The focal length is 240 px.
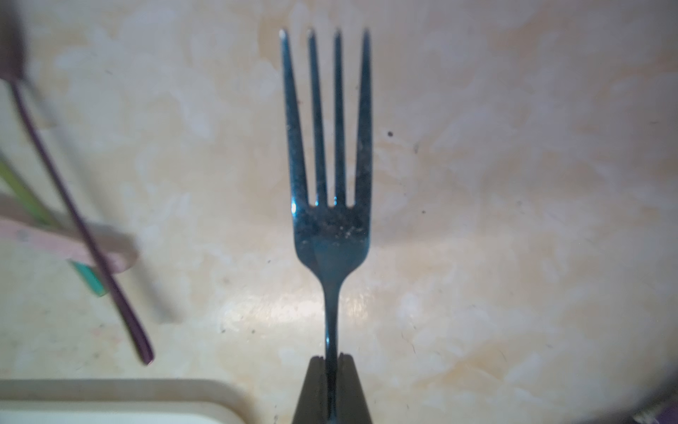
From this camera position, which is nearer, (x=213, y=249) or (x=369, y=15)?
(x=369, y=15)

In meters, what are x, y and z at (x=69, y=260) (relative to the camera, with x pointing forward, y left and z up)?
(0.145, 0.163, -0.025)

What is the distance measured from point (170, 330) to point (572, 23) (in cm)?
25.6

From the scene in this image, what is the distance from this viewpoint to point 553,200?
11.6 cm

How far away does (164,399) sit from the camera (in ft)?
0.559

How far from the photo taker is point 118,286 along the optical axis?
0.135 m

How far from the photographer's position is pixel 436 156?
11.5 centimetres

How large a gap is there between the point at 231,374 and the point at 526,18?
0.238 m

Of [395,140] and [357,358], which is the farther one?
[357,358]

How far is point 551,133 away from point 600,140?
2.2 centimetres

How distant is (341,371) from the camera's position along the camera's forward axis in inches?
3.06

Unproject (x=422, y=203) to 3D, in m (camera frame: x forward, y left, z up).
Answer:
(0.121, -0.044, 0.006)

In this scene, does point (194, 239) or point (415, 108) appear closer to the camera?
point (415, 108)

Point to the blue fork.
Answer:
(340, 147)

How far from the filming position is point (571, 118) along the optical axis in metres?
0.106

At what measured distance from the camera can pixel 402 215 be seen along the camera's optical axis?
0.124m

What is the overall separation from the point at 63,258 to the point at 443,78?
0.233m

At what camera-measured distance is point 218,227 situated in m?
0.132
